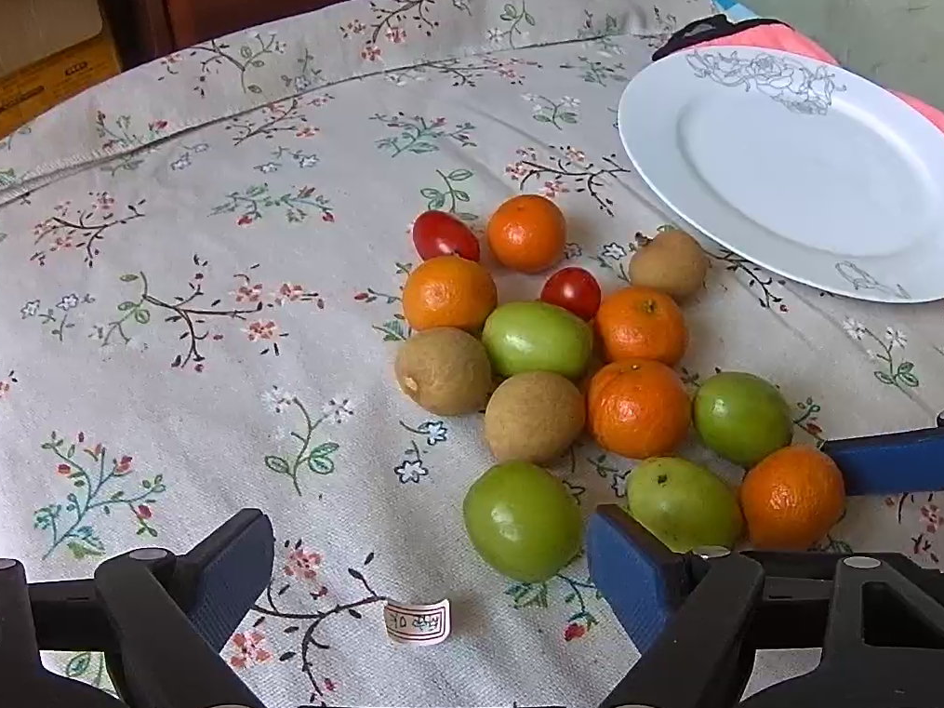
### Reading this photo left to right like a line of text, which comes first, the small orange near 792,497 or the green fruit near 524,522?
The green fruit.

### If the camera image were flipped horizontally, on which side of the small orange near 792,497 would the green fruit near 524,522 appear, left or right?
Right.

